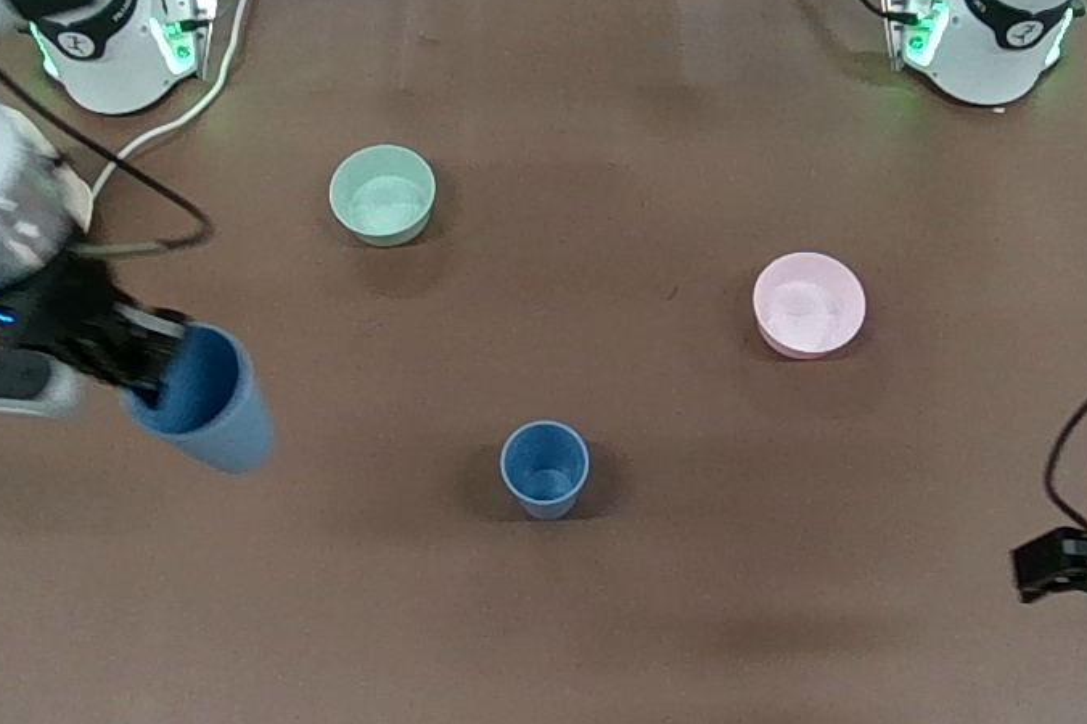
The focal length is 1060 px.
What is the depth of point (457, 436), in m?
1.141
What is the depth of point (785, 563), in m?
1.085
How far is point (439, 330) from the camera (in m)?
1.195
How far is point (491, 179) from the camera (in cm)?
125.0
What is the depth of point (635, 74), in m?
1.294
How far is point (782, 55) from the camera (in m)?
1.314
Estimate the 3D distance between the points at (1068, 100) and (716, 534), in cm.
70.4
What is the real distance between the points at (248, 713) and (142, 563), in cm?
19.7
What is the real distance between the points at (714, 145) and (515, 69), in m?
0.263
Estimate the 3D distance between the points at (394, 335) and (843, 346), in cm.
49.6
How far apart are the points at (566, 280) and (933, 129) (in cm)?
48.3
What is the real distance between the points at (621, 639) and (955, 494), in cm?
38.1
